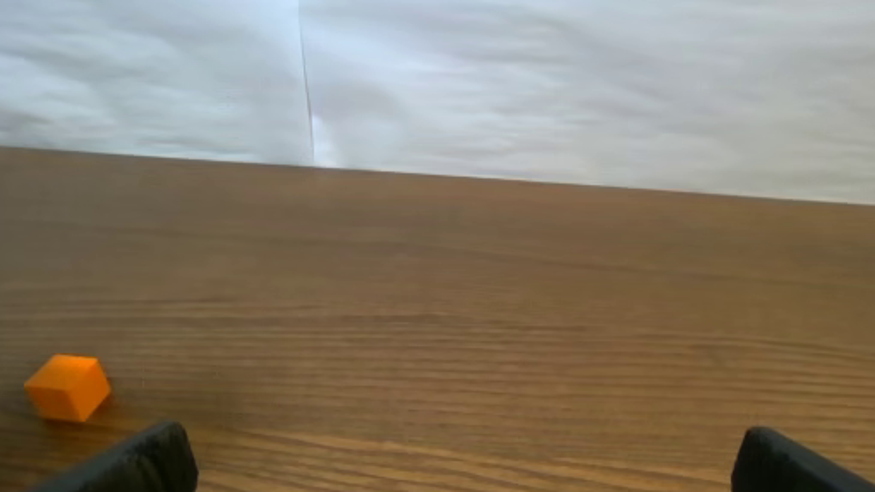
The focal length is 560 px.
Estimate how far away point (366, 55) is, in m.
0.578
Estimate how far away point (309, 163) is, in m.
0.652
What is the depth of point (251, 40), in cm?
58.1
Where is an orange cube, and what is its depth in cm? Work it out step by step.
Pixel: (69, 386)
Edges: (41, 416), (96, 360)
Size in the image = sqrt((96 - 41)^2 + (416 - 360)^2) = 78 px
Actual size ≈ 4.5 cm
Depth = focal length * actual size / size in the image = 560 * 4.5 / 78 = 32.3 cm
